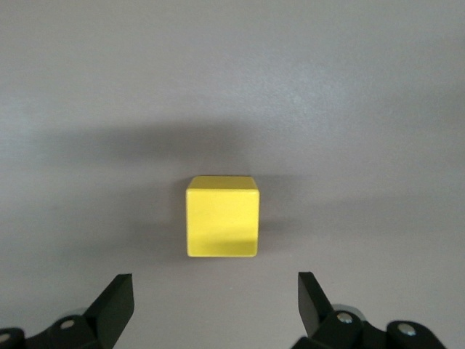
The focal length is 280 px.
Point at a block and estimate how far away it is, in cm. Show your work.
Pixel: (221, 216)
Edge pixels: (222, 176), (222, 257)
Apparent size = 257 - 176 = 81 px
Actual size: about 6.1 cm
Distance from the camera = focal length * actual size / apparent size = 280 * 6.1 / 81 = 21.1 cm
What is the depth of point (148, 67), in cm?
21.5
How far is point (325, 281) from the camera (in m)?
0.253
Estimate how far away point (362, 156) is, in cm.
23.3
